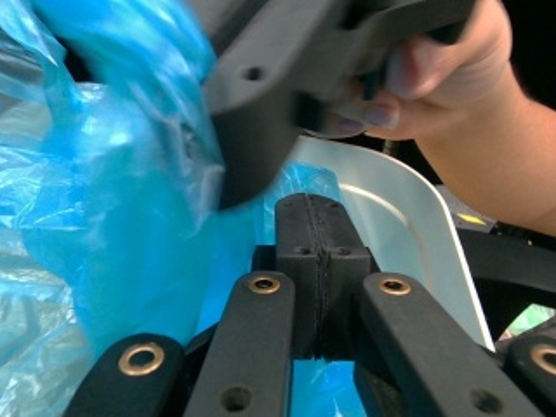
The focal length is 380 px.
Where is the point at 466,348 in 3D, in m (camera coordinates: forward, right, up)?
(0.056, 0.028, -0.021)

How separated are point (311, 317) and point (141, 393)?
1.60 inches

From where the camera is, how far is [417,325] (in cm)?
6.1

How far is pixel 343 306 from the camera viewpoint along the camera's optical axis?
83 mm

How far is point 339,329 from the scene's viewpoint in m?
0.084

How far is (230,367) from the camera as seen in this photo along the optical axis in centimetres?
5.3

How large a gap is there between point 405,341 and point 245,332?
0.025m

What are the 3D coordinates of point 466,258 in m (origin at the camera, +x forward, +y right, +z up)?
(0.466, 0.233, -0.061)

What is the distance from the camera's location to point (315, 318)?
0.083 metres

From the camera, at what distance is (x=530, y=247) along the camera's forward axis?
1.583ft

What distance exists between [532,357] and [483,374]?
0.48 inches

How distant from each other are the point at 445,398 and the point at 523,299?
0.501 m

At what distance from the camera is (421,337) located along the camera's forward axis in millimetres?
58

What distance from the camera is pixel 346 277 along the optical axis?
0.082 metres

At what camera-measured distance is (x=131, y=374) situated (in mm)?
55

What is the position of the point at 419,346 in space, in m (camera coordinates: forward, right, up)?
(0.056, 0.021, -0.021)
